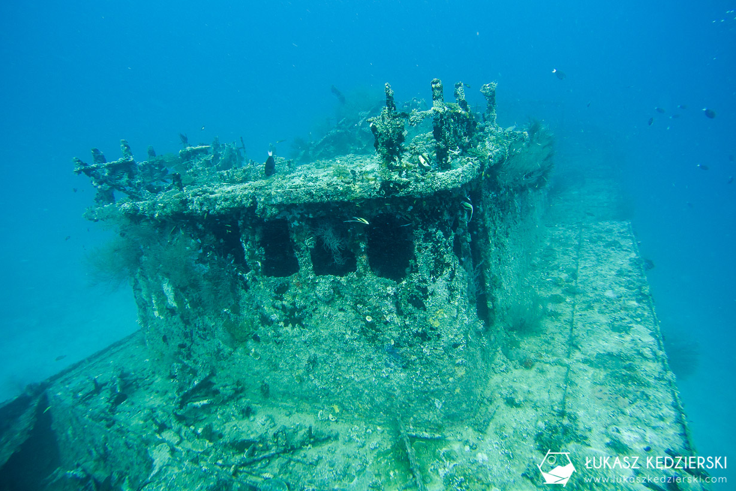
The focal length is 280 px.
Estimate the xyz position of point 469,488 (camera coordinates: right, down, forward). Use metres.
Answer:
(1.03, 2.47, 2.82)

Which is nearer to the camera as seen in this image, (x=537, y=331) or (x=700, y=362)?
(x=537, y=331)

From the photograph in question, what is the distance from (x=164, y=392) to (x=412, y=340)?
15.1 ft

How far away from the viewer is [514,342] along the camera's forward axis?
4.32 meters

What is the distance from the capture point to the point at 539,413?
133 inches

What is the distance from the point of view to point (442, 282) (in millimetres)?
3052

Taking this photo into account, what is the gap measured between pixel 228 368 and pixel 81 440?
10.4ft

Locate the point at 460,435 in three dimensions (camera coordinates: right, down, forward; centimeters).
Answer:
(110, 224, 328)

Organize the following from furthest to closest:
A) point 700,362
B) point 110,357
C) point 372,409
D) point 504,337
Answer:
point 700,362
point 110,357
point 504,337
point 372,409

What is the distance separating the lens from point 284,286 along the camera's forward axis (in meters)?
3.75

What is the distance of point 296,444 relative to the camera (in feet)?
11.7

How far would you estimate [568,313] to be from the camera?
16.3 feet

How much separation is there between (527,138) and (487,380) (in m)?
5.55

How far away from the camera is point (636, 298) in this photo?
16.6 ft

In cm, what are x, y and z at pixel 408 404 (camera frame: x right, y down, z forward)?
(49, 197, 342)

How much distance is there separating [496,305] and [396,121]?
2854mm

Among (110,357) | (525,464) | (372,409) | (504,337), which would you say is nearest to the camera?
(525,464)

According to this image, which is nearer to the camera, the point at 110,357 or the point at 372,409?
the point at 372,409

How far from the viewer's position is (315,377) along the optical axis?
3836 mm

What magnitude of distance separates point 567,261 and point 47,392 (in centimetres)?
1196

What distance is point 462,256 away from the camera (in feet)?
10.7

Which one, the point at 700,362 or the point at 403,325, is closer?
the point at 403,325

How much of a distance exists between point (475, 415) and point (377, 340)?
4.86ft
